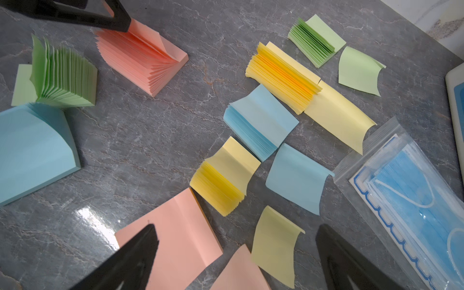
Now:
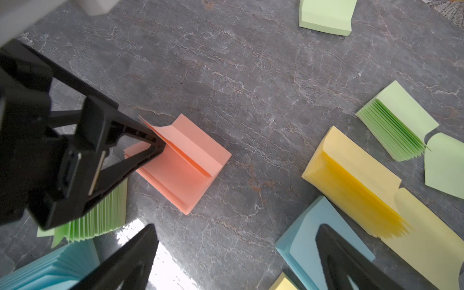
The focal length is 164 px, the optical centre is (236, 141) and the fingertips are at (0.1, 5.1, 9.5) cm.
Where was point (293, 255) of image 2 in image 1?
[232, 106]
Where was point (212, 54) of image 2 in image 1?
out of view
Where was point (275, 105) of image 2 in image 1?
[225, 27]
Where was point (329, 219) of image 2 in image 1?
[264, 99]
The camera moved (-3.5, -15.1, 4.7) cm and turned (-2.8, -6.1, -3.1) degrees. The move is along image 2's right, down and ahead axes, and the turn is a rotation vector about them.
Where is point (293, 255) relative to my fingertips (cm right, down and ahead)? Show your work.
Same point in image 1: (232, 106)
Lens distortion: small
Without the rotation = (232, 106) rotated by (2.8, 6.1, 3.1) degrees = (252, 98)
Disparity in y = 98 - 255 = -157 px
Pixels from centre = 98 - 141 = -43 px
Depth = (focal length × move down - pixels from centre × move ahead) / disparity = (164 × (-15.1) - (-43) × 4.7) / (-157) = (-2476.4 - (-202.1)) / (-157) = -2274.3 / (-157) = 14.5 cm
Right of the camera ≈ 5.1 cm
Down from the camera ≈ 9.5 cm
Offset = (right, down, depth) - fingertips = (5.1, 9.5, 14.5) - (0.1, 5.1, 9.5) = (5.0, 4.4, 5.0) cm
Would closing now pinch that exact spot? no
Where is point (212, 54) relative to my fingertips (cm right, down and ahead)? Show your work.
Same point in image 1: out of view, so can't triangulate
Depth ≈ 24.1 cm
Right of the camera ≈ -3.6 cm
Down from the camera ≈ -11.9 cm
Offset = (right, down, depth) - fingertips = (-3.6, -11.9, 24.1) - (0.1, 5.1, 9.5) = (-3.7, -17.0, 14.6) cm
Would closing now pinch that exact spot? no
